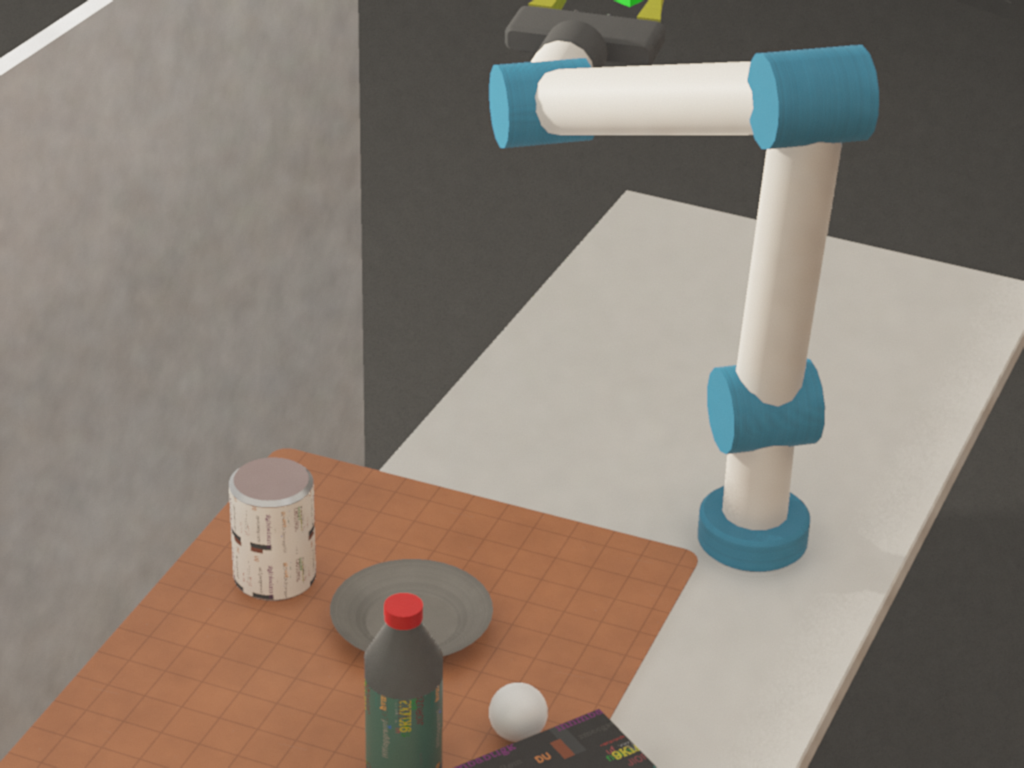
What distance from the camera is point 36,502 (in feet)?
7.905

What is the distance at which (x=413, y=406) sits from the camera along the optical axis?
3.555 m

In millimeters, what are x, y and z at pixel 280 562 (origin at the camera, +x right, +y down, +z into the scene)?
(-204, 157, 2076)

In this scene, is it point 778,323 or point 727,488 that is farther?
point 727,488

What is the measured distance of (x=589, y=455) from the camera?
7.585 ft

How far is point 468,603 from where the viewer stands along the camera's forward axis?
2.089 m

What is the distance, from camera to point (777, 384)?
6.771 feet

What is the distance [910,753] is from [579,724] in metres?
1.114

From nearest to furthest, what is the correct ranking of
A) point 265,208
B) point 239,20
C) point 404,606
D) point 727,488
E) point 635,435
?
point 404,606
point 727,488
point 635,435
point 239,20
point 265,208

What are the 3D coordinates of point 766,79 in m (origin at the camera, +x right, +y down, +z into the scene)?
(0.204, -0.244, 1.888)

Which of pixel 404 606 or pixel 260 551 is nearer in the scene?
pixel 404 606

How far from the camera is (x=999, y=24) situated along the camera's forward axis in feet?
15.701

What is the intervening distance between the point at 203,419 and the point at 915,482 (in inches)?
33.82

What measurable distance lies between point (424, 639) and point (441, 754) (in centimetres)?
12.0

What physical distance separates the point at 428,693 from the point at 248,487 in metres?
0.310

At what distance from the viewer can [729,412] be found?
2.082m

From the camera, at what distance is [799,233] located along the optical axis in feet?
6.436
